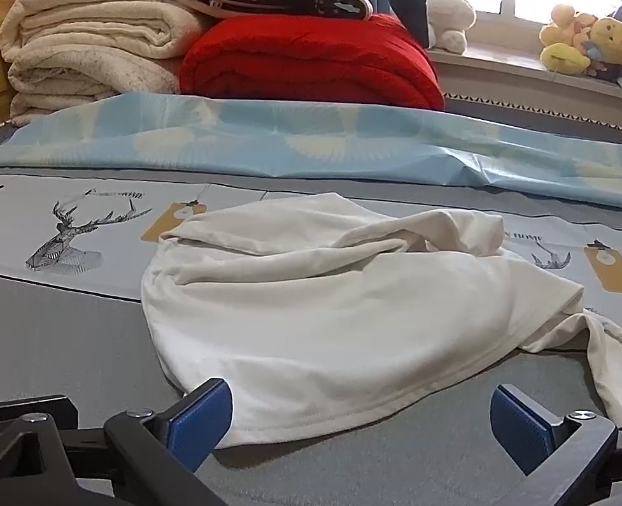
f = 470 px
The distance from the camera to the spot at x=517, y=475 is 31.4 centimetres.
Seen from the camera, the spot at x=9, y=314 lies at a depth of 48.2 centimetres.
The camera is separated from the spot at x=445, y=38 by 137.6 centimetres.
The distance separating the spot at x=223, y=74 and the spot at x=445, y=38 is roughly 78.3 centimetres.
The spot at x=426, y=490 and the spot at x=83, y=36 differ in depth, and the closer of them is the spot at x=426, y=490.
